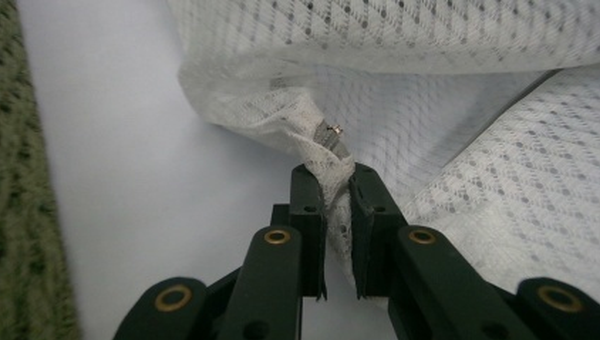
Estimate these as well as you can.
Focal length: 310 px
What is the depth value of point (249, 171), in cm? 14.2
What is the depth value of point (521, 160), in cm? 12.3
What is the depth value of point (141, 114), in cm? 16.6
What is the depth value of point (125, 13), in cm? 21.9
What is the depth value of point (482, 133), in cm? 13.7
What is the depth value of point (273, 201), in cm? 13.3
